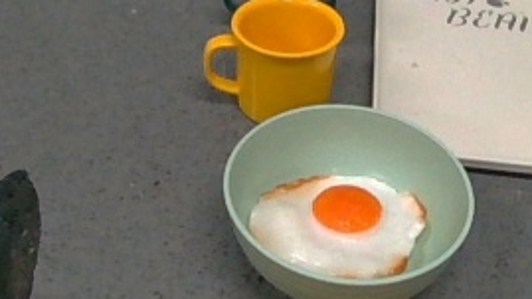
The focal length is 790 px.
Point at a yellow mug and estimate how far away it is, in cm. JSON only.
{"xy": [285, 36], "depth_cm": 57.2}
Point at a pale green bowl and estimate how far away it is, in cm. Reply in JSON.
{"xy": [321, 139], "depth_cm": 48.4}
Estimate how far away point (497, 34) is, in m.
0.671
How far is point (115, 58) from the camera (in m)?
0.619
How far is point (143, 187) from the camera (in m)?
0.500
